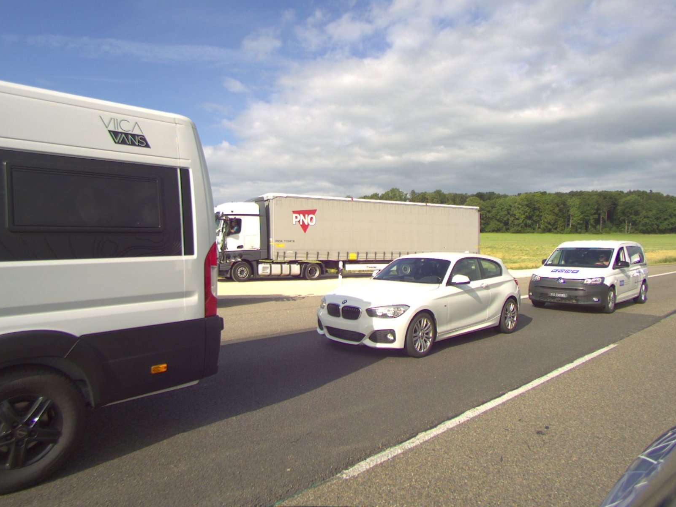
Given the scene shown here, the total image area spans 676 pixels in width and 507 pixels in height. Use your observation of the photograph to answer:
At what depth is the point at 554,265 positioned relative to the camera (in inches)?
444

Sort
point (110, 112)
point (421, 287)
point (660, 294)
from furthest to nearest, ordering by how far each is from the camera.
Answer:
point (660, 294) > point (421, 287) > point (110, 112)

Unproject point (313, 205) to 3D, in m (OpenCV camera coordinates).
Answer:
(-1.22, -2.33, 20.86)

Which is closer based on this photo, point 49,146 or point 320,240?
point 49,146

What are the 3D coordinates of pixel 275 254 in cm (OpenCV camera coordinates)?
(-300, 8, 1995)

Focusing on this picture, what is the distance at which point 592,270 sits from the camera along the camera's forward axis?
34.1 feet

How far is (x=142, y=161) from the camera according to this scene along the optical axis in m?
3.01

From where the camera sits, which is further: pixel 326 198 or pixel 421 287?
pixel 326 198

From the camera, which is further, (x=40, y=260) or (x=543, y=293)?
(x=543, y=293)

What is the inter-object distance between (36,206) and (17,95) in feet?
6.29

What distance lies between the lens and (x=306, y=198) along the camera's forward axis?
67.9 ft

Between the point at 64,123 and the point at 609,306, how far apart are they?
1135 cm

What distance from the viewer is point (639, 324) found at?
339 inches

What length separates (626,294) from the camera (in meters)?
11.0

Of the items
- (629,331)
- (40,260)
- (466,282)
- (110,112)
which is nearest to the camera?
(40,260)

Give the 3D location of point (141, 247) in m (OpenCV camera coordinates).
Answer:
(-1.42, -0.04, 2.95)

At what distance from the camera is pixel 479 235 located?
2625cm

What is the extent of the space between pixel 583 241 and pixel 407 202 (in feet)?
40.5

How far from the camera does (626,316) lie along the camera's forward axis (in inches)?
386

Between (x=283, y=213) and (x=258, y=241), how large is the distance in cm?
184

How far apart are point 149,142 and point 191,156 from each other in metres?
0.35

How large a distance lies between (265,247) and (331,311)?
13.8m

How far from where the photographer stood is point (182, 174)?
318 cm
